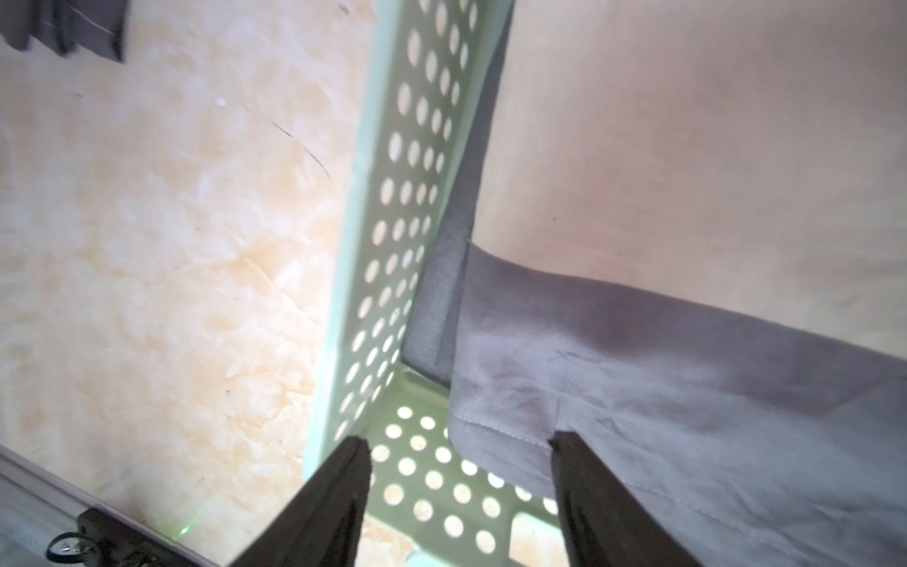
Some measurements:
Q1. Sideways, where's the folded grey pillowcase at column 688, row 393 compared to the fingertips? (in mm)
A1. About 83 mm to the right.

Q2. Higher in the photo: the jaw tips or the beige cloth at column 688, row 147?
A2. In the photo, the beige cloth at column 688, row 147 appears higher than the jaw tips.

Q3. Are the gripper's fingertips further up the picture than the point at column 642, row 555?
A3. Yes.

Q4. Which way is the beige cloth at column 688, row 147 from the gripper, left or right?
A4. Pretty sure it's right.

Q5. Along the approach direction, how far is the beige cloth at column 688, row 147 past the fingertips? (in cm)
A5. 5 cm forward.

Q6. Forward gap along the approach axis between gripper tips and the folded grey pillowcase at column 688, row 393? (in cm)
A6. 2 cm.

